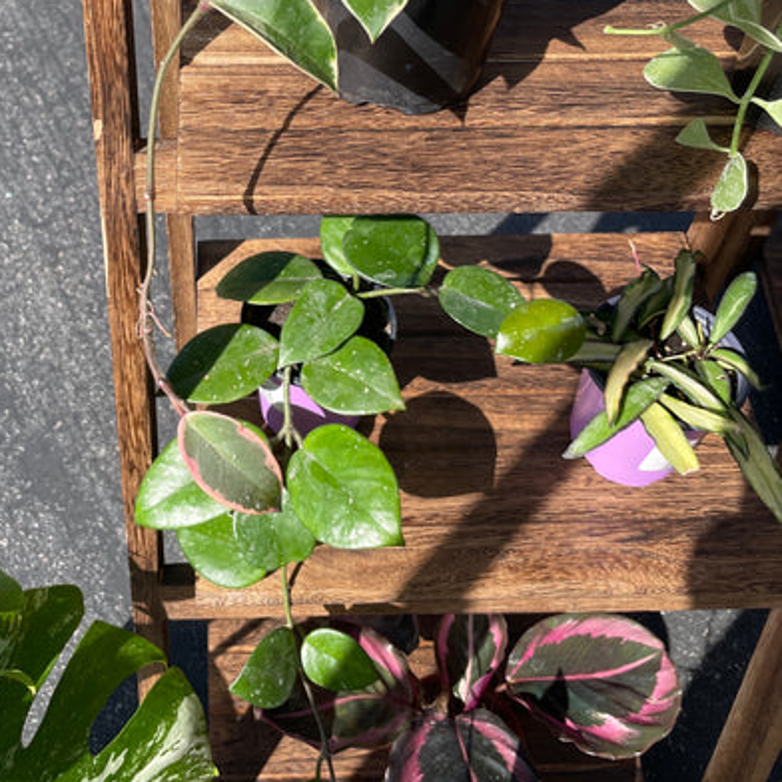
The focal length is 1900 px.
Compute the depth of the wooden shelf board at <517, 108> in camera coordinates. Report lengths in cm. 83.2
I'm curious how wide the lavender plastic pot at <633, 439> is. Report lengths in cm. 9.7
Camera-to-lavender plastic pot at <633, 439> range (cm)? 97.0
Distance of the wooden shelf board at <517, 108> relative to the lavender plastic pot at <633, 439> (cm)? 22.7
